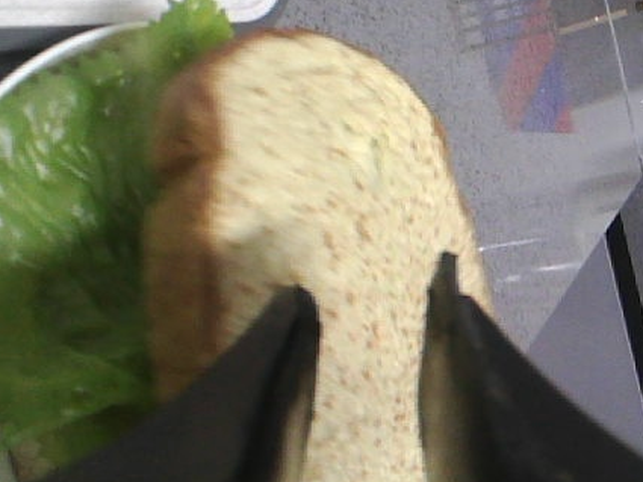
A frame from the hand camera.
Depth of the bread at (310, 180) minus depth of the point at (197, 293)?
~3 cm
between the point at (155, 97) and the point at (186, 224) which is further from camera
the point at (155, 97)
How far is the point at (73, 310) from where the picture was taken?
~15 cm
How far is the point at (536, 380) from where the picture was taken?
~9 cm
